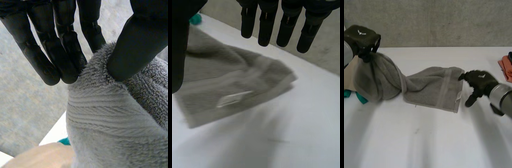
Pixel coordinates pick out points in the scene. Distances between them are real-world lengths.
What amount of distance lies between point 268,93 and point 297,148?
0.447ft

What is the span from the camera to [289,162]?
0.194 meters

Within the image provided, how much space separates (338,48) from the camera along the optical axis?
0.576 m

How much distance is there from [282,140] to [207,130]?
11.7cm

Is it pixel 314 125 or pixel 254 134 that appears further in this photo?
pixel 314 125

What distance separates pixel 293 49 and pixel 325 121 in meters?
0.437

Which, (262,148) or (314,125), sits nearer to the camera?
(262,148)

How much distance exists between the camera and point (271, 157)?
192 mm

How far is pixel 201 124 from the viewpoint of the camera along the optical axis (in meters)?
0.203

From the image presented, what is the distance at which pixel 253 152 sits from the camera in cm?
19.1

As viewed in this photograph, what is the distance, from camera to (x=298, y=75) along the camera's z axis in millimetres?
483

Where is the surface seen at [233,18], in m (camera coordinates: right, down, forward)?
(-0.125, -0.370, 0.762)

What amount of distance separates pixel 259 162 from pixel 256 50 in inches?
18.53

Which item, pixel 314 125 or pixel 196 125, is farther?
pixel 314 125

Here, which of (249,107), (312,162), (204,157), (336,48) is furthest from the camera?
(336,48)

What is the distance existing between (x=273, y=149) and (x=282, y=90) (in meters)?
0.179

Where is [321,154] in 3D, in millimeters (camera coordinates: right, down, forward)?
(102, 111, 225)

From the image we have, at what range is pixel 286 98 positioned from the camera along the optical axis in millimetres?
331

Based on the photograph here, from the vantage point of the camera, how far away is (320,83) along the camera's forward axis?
47.7 cm

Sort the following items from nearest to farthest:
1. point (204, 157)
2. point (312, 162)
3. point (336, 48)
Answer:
point (204, 157) < point (312, 162) < point (336, 48)

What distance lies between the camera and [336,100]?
396mm

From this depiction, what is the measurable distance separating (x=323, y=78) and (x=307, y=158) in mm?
381

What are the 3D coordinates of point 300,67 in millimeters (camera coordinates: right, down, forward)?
(174, -65, 557)
